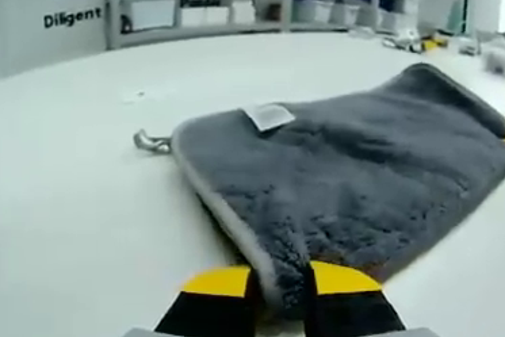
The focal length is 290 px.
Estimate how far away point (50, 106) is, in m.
0.34
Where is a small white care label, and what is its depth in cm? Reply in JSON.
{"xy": [268, 115], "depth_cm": 21.5}
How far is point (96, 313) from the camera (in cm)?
9.5
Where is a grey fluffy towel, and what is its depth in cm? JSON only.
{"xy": [356, 186], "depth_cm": 16.4}
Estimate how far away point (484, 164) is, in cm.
19.7
